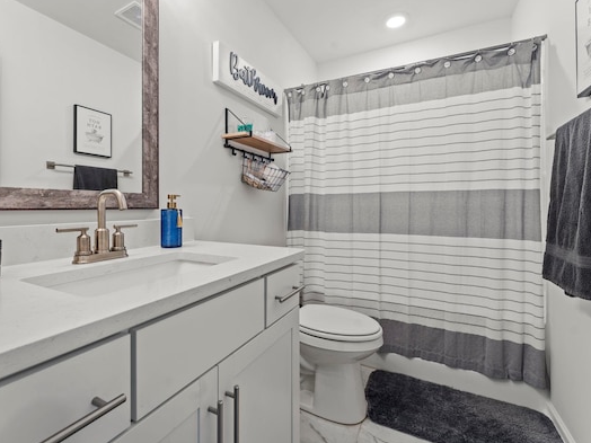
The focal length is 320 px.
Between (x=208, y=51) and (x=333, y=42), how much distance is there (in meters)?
1.36

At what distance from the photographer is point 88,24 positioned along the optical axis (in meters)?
1.03

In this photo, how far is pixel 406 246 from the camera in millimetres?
2024

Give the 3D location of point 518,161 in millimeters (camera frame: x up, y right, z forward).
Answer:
(318, 1172, 1766)

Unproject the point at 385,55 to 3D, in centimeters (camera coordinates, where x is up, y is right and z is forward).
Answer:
(136, 73, 264)

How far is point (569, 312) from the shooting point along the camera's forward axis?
1.51 meters

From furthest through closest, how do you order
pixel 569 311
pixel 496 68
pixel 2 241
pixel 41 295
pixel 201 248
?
pixel 496 68, pixel 569 311, pixel 201 248, pixel 2 241, pixel 41 295

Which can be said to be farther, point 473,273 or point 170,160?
point 473,273

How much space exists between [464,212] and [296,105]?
1334 millimetres

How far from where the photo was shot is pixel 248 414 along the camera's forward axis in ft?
2.88

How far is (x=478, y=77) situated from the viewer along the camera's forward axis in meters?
1.86

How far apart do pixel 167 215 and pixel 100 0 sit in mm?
798

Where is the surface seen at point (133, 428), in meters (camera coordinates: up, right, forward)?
(-0.35, -0.28, 0.53)

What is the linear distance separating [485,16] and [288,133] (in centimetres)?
158

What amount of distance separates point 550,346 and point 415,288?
674mm

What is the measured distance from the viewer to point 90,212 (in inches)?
41.3

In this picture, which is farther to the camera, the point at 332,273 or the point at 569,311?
the point at 332,273

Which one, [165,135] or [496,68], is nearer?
[165,135]

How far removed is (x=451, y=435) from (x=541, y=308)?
79 cm

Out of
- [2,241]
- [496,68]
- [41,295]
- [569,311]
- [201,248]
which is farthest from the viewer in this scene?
[496,68]

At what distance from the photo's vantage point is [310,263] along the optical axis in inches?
90.9

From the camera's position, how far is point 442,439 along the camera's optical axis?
1535 millimetres

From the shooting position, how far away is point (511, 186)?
179 cm
